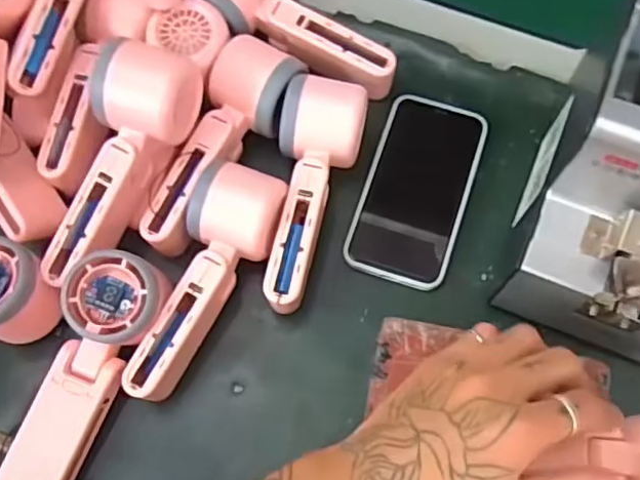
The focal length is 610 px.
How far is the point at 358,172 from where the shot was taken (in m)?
0.455

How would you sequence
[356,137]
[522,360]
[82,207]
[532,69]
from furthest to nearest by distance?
[532,69] → [356,137] → [82,207] → [522,360]

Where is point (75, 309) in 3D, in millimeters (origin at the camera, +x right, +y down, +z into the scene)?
(-150, 44, 378)

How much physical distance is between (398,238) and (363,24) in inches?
6.83

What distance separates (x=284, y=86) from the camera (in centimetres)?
43.6

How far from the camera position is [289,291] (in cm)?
39.7

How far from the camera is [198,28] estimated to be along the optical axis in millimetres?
453

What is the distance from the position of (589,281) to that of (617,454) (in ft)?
0.331

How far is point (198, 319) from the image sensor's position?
392 mm

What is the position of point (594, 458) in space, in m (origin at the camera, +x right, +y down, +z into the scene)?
(0.157, 0.126, 0.331)

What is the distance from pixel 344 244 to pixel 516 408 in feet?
0.637

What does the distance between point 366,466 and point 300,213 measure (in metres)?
0.179

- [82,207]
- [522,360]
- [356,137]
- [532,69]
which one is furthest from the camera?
[532,69]

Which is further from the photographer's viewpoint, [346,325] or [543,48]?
[543,48]

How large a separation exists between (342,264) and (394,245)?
7.1cm

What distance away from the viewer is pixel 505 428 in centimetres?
27.7

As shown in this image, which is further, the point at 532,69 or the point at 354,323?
the point at 532,69

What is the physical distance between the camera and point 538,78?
48.5cm

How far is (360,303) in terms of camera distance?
43.2 cm

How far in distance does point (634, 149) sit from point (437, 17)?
24.1cm

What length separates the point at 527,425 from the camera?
0.280 metres

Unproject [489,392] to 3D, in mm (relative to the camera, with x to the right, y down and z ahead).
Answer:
(83, 75, 288)
